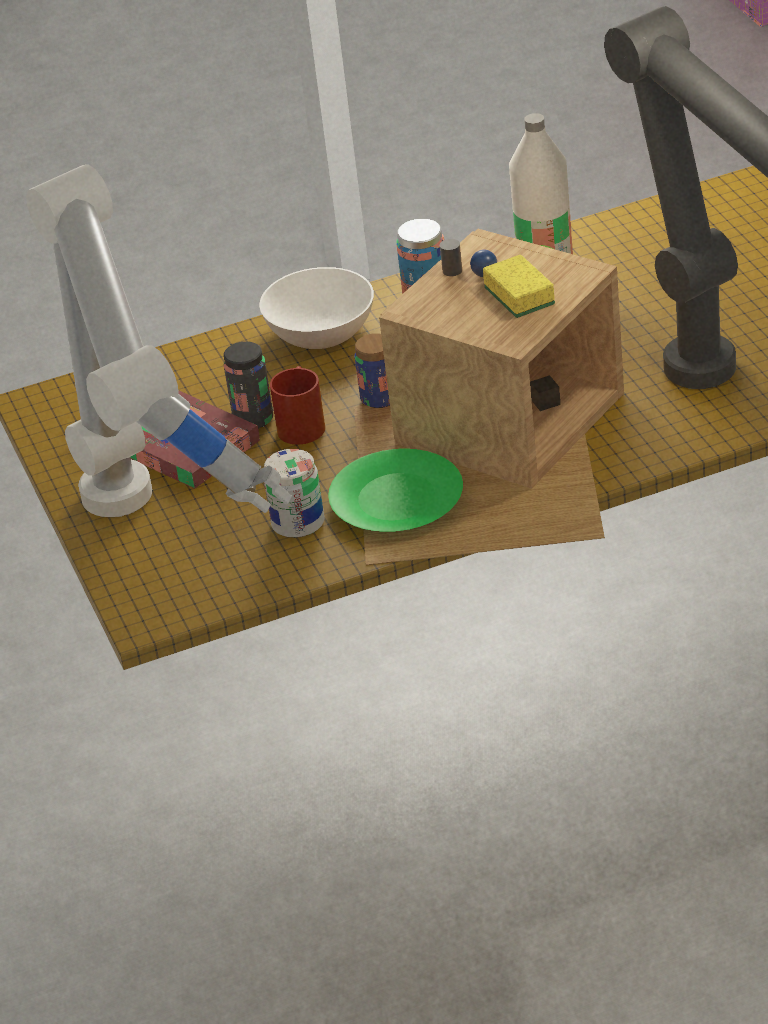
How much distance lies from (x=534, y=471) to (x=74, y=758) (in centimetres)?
109.6

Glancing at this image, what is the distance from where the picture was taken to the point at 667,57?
364.6cm

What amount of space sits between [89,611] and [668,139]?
5.031 ft

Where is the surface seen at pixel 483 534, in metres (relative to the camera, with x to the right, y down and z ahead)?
(0.140, 0.032, 3.698)

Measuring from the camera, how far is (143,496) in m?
3.821

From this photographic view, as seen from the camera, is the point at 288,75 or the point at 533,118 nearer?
the point at 533,118

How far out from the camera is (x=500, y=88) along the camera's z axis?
6072 mm

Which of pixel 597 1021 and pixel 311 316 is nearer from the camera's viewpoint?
pixel 597 1021

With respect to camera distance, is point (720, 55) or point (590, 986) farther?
point (720, 55)

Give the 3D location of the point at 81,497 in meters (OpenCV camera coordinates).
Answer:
(-0.440, -0.021, 3.834)

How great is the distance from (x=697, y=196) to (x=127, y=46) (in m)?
2.939

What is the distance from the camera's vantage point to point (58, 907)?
415.2 centimetres

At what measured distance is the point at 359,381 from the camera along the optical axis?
394.5 cm

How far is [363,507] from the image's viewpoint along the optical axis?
148.35 inches

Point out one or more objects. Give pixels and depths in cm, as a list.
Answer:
- plate (395, 490): 379.2 cm
- cube (545, 393): 386.9 cm

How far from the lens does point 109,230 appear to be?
5.754m

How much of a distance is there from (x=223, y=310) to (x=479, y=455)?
176.0cm

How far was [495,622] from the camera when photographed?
15.047 ft
